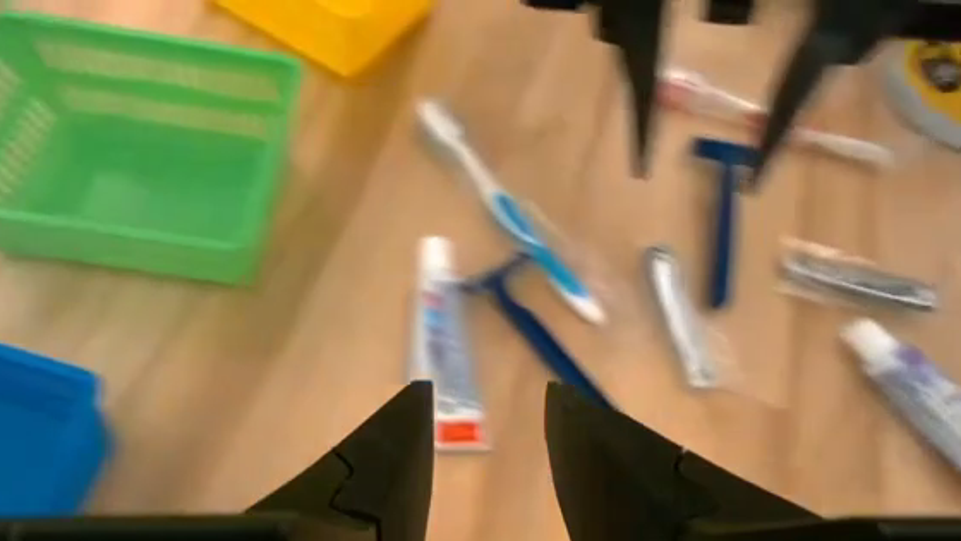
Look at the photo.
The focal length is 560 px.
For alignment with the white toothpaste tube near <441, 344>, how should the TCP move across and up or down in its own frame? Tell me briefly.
The gripper should go 0.4 inches left and 1.8 inches down.
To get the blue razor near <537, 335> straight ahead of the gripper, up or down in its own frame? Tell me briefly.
Shift down.
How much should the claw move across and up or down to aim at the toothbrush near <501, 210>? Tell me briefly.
0.8 inches right and 0.2 inches up in the gripper frame.
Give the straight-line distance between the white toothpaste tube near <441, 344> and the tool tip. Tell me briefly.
The white toothpaste tube near <441, 344> is 5.8 inches away.
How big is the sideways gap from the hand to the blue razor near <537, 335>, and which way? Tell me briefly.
About 1.4 inches right, I think.
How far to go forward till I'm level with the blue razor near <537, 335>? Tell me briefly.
Estimated 6.2 inches.
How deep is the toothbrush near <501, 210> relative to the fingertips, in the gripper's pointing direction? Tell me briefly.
8.1 inches or so.
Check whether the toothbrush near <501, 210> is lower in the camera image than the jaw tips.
No.
